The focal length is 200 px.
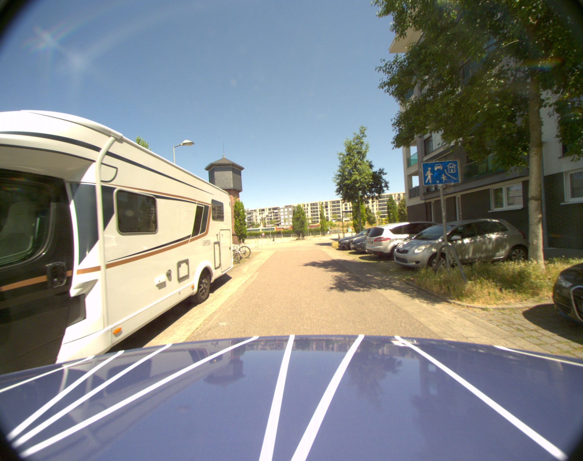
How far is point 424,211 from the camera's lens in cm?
1679

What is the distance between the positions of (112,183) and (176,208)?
1.22 m

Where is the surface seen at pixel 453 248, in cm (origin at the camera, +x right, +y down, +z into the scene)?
(482, 47, 612)

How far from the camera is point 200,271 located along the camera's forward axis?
445 cm

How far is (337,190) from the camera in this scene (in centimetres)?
1728

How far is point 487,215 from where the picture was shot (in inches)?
447

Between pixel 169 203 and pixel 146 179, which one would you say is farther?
pixel 169 203

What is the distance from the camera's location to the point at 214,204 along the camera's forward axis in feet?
17.7

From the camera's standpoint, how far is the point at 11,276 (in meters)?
1.66

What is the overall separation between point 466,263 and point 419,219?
511 inches

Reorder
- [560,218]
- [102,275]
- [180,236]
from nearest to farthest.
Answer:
[102,275] → [180,236] → [560,218]

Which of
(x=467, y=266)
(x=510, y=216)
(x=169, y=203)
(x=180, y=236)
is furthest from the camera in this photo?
(x=510, y=216)

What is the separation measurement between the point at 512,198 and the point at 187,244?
14763mm

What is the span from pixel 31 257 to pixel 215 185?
144ft

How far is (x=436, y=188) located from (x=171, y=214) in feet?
19.6

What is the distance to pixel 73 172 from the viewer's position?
1.96 m

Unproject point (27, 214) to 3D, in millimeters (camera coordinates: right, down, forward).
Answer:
(-2326, -159, 1798)

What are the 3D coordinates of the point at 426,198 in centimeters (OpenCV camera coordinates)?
(1017, -259, 1551)

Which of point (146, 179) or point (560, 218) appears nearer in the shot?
point (146, 179)

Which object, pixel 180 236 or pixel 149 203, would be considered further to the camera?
pixel 180 236

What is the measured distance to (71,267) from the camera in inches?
76.7

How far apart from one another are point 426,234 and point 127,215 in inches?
330

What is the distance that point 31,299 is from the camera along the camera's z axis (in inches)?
66.7
